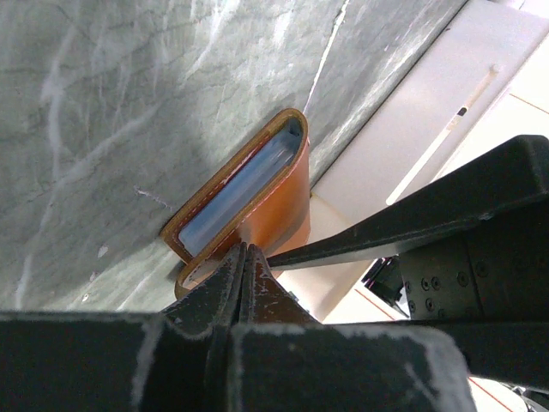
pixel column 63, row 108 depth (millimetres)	71
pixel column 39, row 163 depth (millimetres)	74
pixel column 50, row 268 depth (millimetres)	97
